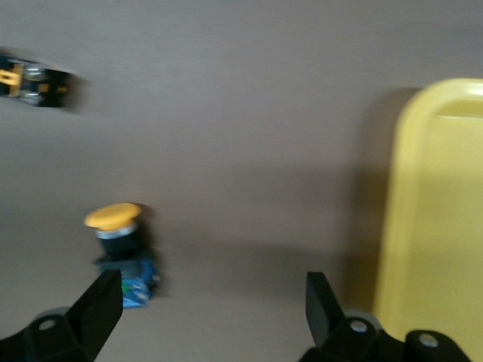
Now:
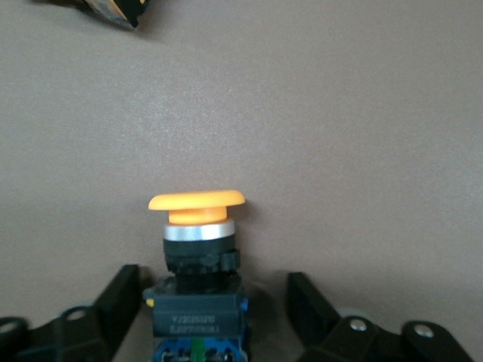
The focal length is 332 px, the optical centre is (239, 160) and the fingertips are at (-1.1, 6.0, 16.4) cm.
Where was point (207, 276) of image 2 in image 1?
[123, 252]
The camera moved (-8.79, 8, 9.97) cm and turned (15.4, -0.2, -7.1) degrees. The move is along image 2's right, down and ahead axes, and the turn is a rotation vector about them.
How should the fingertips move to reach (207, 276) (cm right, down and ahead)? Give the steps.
Match in image 1: (123, 252)
Lens distortion: small
Corrected for the turn = (123, 252) rotated by (-15.4, 0.2, 7.1) degrees = (93, 340)
Parallax in x = 93 - 207 = -114 px
Pixels from centre = 93 - 239 = -146 px
Depth = (focal length * move right - pixels from centre * move ahead) / parallax = (332 * (-8.79) - (-146) * 9.97) / (-114) = (-2918.28 - (-1455.62)) / (-114) = -1462.66 / (-114) = 12.8 cm
Right of the camera = (x - centre x) * depth / focal length = (207 - 239) * 12.8 / 332 = -1.2 cm
Down from the camera = (y - centre y) * depth / focal length = (276 - 160) * 12.8 / 332 = 4.5 cm
From the fingertips = (right, down, depth) - fingertips = (-1.2, 4.5, 12.8) - (-1.1, 6.0, 16.4) = (-0.1, -1.5, -3.6) cm
Between the fingers? no
